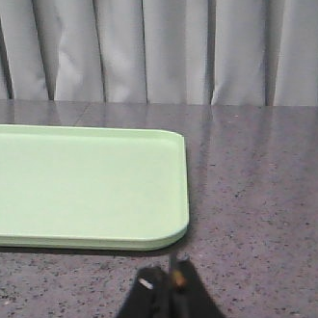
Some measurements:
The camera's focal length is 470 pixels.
The light-green tray located at (16, 183) sits on which side of the fingers, left or right?
Answer:
I'd say left.
tcp to the light-green tray located at (16, 183) along the approach axis, how far
Answer:
It's 299 mm.
